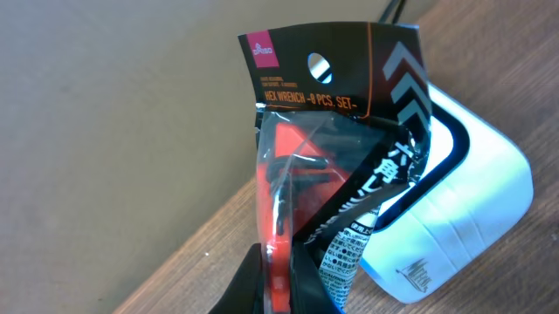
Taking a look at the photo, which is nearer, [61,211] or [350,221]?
[350,221]

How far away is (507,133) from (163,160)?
0.26 meters

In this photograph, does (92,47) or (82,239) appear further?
(82,239)

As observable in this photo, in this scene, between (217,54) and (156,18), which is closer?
(156,18)

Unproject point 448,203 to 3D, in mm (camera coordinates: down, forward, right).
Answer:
(21, 127, 76)

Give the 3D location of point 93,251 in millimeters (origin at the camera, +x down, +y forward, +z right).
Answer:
(91, 271, -180)

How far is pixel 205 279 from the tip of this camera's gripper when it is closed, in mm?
194

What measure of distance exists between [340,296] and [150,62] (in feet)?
0.63

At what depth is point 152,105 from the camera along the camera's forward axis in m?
0.22

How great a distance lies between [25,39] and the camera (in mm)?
164

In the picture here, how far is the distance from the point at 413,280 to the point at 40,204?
0.27 metres

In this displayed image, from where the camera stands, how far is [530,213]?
157 mm

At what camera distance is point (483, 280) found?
0.506 feet

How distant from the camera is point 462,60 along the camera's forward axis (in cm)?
22.1

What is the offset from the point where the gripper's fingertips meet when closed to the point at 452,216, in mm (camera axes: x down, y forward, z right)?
(-7, 32, 79)

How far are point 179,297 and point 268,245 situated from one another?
9.01 inches

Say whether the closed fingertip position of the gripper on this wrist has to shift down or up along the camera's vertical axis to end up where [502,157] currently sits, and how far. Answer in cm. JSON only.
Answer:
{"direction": "up", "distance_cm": 3.4}

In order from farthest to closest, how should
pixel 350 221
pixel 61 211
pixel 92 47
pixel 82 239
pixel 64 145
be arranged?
1. pixel 82 239
2. pixel 61 211
3. pixel 64 145
4. pixel 92 47
5. pixel 350 221

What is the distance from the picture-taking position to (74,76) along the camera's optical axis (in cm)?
18.5

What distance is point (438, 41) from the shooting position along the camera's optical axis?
241 mm

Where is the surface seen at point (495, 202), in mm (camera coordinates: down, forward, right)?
(21, 131, 101)

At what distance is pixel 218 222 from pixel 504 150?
0.24m

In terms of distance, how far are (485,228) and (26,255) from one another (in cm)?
34.1

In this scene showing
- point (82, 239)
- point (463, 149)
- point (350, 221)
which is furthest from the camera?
point (82, 239)

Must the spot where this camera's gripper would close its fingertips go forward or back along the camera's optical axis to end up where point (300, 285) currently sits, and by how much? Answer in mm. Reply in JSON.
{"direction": "back", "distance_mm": 29}

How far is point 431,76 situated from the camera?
0.23 metres

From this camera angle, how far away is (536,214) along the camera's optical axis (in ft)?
0.51
